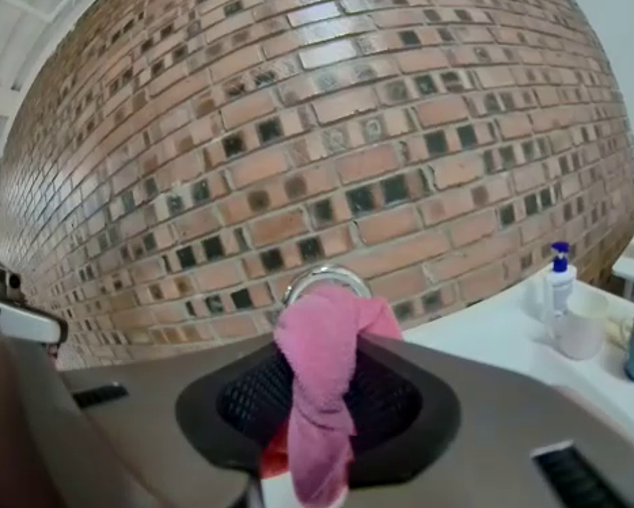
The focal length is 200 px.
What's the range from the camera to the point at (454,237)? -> 36.5 cm
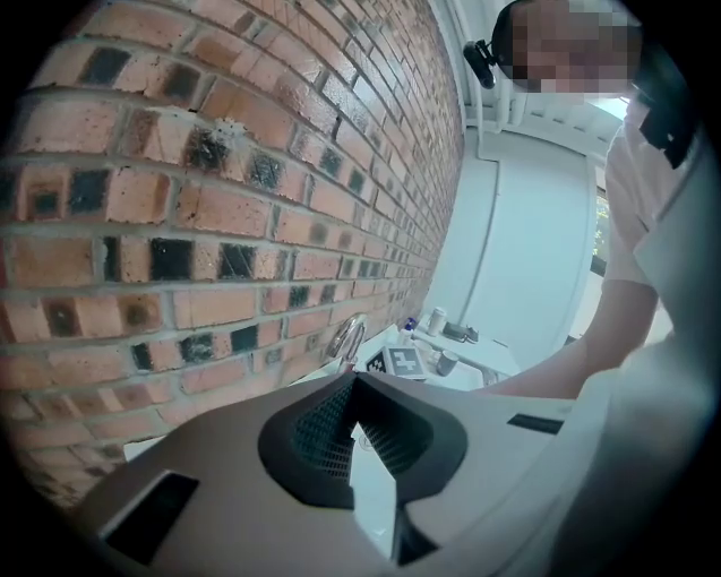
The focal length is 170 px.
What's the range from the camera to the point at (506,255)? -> 123.8 cm
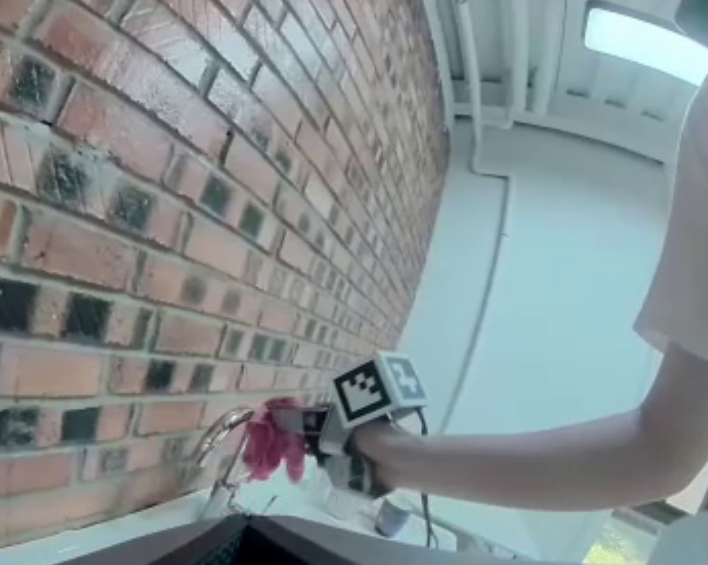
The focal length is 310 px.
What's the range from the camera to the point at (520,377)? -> 157.4 cm
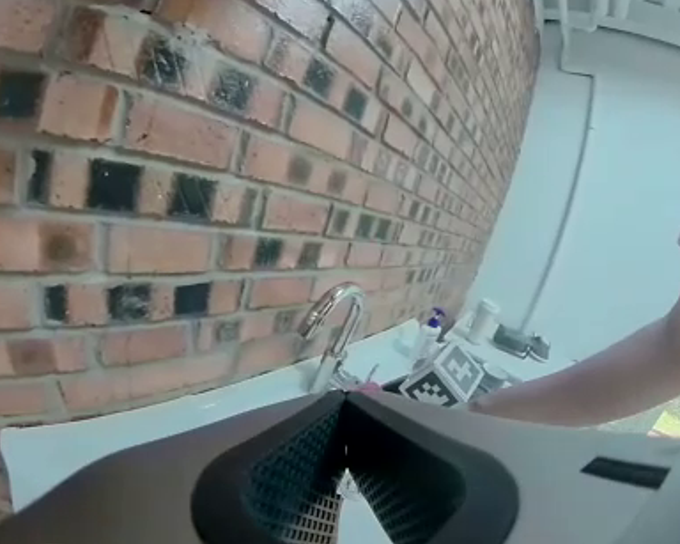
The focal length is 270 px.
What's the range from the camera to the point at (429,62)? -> 42.6 cm
